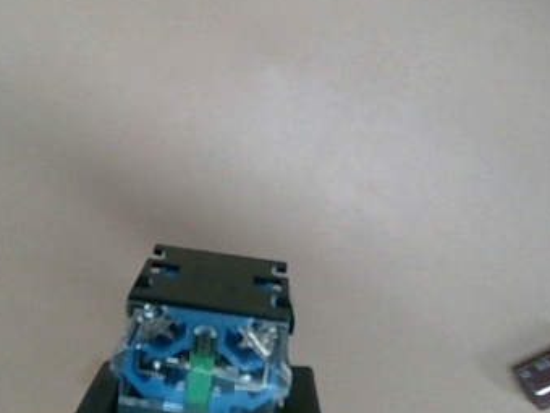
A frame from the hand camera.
(1) Give me the direct distance from the yellow button @ [201, 391] to the spot at pixel [203, 110]. (in mm) Roughly is fine.
Solution: ~326mm.
(2) Give me the direct distance from the spot at pixel [143, 130] to the spot at pixel [379, 123]. (in mm) Roughly is fine.
Solution: ~166mm.
(3) Give me the direct distance from the spot at pixel [298, 54] to the spot at pixel [241, 36]. (in mm) Roughly is fine.
Solution: ~42mm.
(4) Give me the direct distance from the spot at pixel [492, 399] to the spot at pixel [356, 292]. (in mm) Roughly is fine.
Solution: ~123mm.
(5) The spot at pixel [356, 292] and the yellow button @ [201, 391]: which of them is farther from the lens?
Solution: The spot at pixel [356, 292].
(6) Depth estimate for the spot at pixel [203, 110], please. (in mm) Roughly is fine.
Solution: ~437mm.
(7) how far away is the spot at pixel [379, 123] from the camera in this shot
(in mm) Roughly is fine.
Solution: ~438mm.
